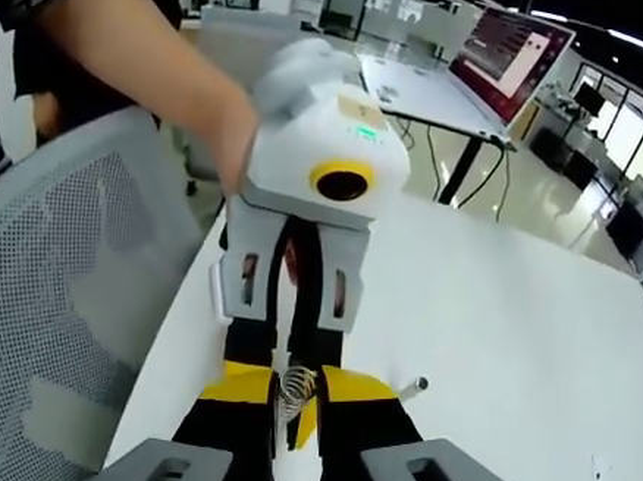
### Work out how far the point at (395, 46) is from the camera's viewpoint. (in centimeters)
Somewhere near 439.4 cm.

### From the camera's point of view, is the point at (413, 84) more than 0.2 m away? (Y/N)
Y

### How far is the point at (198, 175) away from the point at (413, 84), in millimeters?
Best guess: 835 mm.

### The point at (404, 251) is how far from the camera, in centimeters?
About 41.5 cm.

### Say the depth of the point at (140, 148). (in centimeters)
Somewhere near 24.6 cm.

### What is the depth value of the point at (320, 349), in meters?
About 0.153 m.

